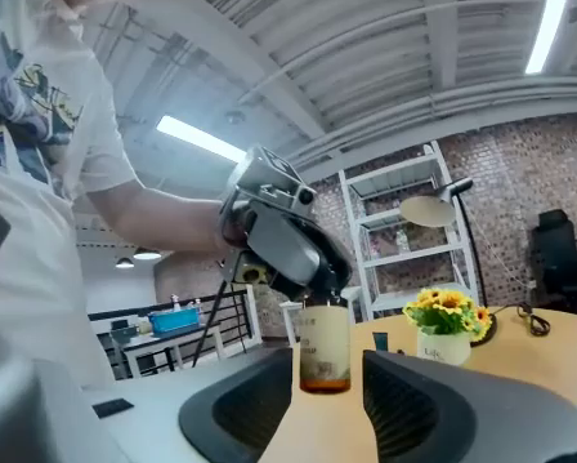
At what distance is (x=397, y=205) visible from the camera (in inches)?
76.39

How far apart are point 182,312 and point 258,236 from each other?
1785 millimetres

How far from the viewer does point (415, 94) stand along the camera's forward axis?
194.1 centimetres

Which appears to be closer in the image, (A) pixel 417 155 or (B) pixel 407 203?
(B) pixel 407 203

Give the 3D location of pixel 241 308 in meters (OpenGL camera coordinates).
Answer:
(-0.894, -1.385, -3.415)

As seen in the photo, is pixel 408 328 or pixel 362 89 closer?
pixel 408 328

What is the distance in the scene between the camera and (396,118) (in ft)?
6.32

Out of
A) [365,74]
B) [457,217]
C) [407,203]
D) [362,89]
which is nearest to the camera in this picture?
[407,203]

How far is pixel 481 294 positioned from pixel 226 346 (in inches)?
149.76

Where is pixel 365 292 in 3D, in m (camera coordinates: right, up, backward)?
(0.707, -0.566, -1.657)

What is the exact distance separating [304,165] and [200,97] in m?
1.75

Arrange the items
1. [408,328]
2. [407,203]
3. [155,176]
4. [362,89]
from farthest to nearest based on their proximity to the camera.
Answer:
[155,176], [362,89], [408,328], [407,203]

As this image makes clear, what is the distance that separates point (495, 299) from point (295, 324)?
2.81 meters

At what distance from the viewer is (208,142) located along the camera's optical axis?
187.8cm

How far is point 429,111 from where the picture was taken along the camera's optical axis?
1.73 meters

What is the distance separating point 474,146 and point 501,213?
905mm

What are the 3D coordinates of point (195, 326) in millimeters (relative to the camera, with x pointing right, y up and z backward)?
(-787, -746, -1447)

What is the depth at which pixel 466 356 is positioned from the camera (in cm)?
25.7

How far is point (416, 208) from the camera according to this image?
0.47 meters

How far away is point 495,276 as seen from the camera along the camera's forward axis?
135.4cm

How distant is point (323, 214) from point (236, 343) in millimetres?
2605

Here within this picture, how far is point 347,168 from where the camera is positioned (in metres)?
2.66

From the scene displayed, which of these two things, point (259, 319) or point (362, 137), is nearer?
point (362, 137)
